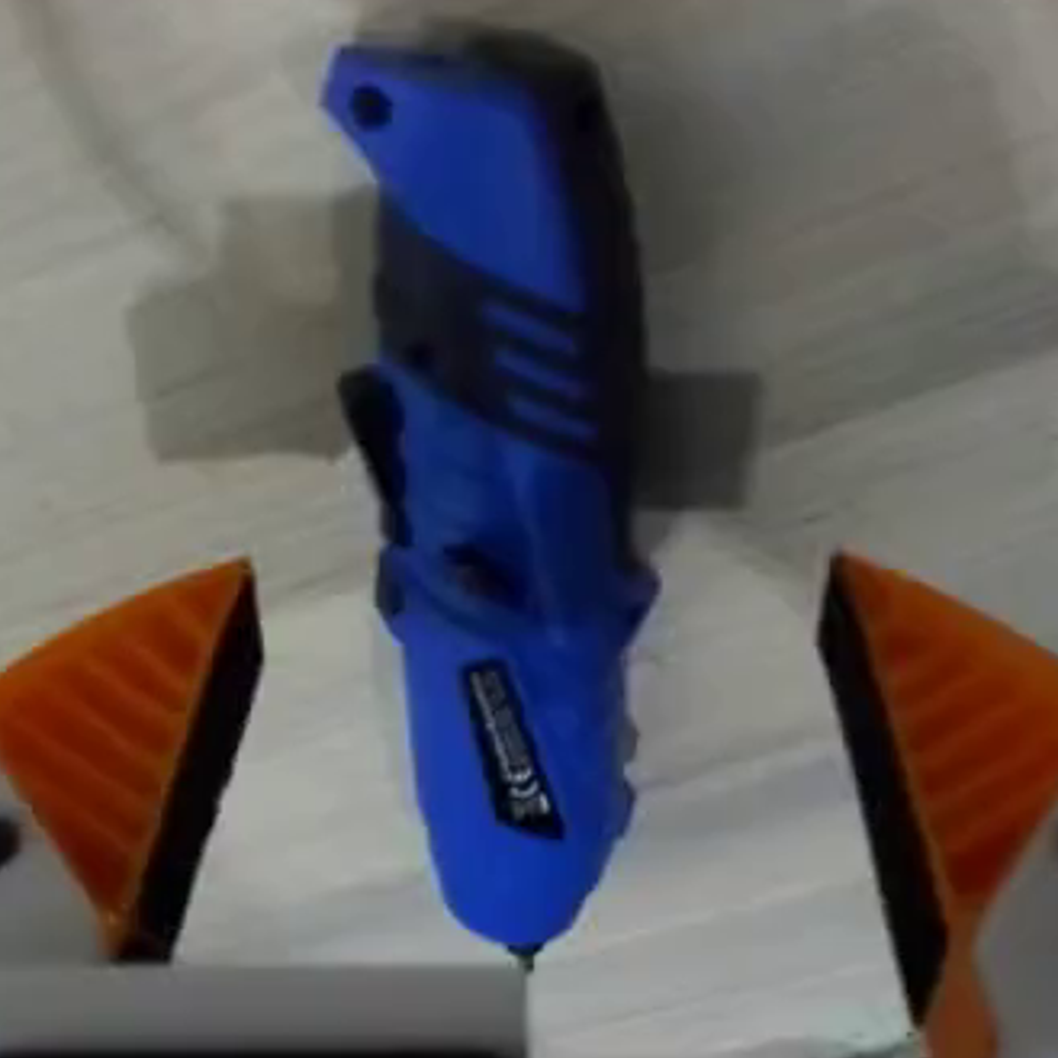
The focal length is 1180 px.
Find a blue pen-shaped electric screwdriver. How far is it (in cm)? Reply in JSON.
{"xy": [496, 529], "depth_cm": 21.3}
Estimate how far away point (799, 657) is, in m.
0.28
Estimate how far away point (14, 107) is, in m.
0.21
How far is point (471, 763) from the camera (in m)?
0.24
